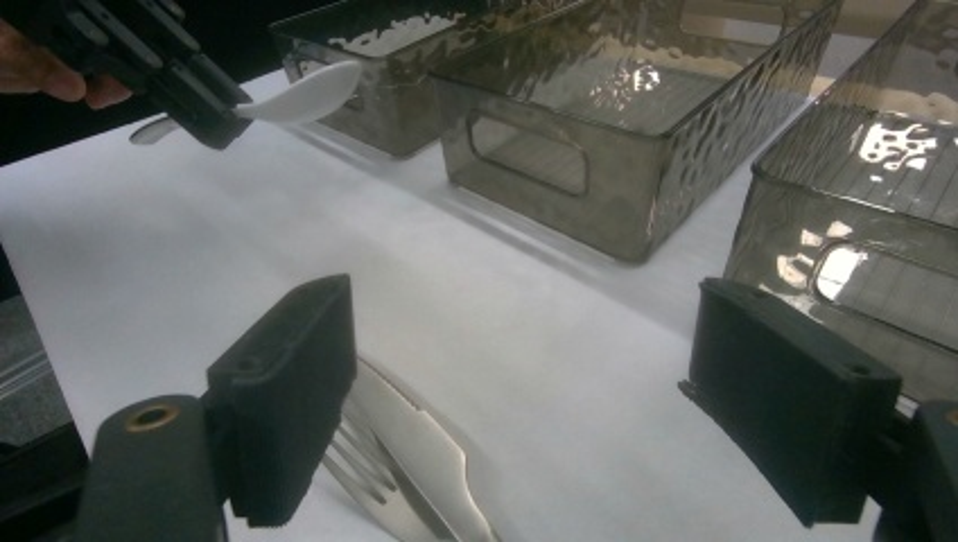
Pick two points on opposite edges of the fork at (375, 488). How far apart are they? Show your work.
Physical size ≈ 1.9 cm
Edges: (359, 501), (401, 470)
Size in pixels = √((401 − 359)² + (501 − 470)²) = 52 px
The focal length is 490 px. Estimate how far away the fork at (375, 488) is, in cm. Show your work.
Depth = focal length × physical size ÷ size in pixels = 490 × 1.9 ÷ 52 = 17.9 cm
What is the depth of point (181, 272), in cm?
29.5
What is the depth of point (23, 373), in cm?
108.0
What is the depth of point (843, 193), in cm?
29.2
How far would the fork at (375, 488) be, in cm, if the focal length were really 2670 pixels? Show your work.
Depth = focal length × physical size ÷ size in pixels = 2670 × 1.9 ÷ 52 = 97.6 cm
